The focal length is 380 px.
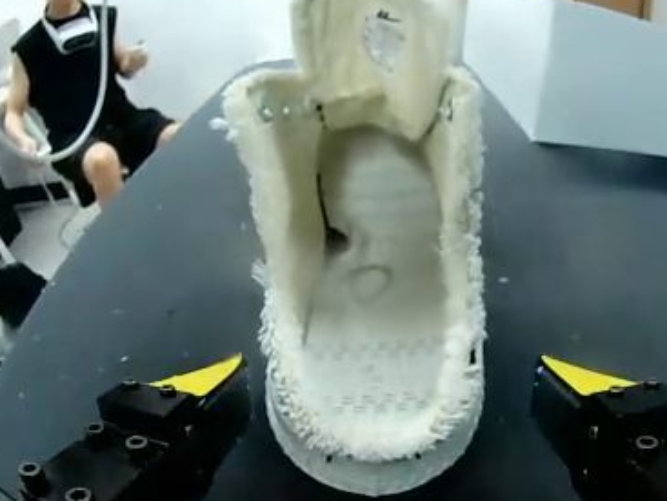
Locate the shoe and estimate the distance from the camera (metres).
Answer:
[368,293], 0.170 metres

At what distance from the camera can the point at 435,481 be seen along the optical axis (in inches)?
4.39

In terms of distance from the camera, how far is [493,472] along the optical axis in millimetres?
110

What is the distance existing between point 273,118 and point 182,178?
0.570ft

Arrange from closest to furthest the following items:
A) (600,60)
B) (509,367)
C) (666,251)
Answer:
(509,367) → (666,251) → (600,60)

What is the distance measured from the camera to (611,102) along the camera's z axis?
0.275m

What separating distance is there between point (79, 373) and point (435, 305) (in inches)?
6.90

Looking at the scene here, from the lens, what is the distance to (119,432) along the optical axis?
70 mm

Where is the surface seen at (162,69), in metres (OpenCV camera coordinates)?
(-0.797, -0.783, 1.475)

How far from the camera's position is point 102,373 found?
0.154m

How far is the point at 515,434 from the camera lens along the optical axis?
120 millimetres

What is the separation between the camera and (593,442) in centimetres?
6.2

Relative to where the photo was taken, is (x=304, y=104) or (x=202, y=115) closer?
(x=304, y=104)

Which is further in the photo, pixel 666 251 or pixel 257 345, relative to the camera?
pixel 666 251

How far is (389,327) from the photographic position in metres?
0.155

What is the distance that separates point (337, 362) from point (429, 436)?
0.198 feet

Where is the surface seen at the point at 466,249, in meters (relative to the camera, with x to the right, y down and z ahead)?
(0.042, 0.000, 0.117)

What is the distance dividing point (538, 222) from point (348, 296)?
140 mm
